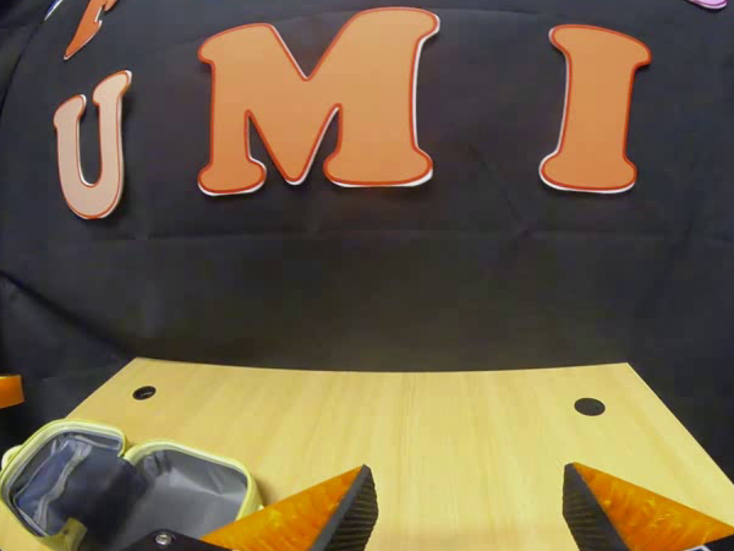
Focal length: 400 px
From the camera, how far is the surface at (x=472, y=523)? In cm, please. Format: JSON
=> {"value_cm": 34.3}
From the camera, how far is the surface at (x=195, y=195)? In cm, please. Format: JSON
=> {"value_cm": 59.1}
From the camera, how far is the surface at (x=418, y=532)? In cm, please. Format: JSON
=> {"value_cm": 34.1}
From the camera, how far is the surface at (x=272, y=495)? In cm, please. Format: JSON
=> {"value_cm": 41.5}
From the camera, how far is the surface at (x=691, y=404)? In cm, please. Format: JSON
=> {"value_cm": 59.9}
From the camera, how far is the surface at (x=536, y=355)? In cm, please. Format: JSON
=> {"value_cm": 64.7}
Compute the depth of the surface at (x=702, y=153) in camera coordinates. In cm, please. Format: JSON
=> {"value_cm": 44.6}
How far apart, point to point, are the surface at (x=702, y=153) and the surface at (x=418, y=532)? In cm, please. Format: JSON
=> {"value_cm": 75.9}
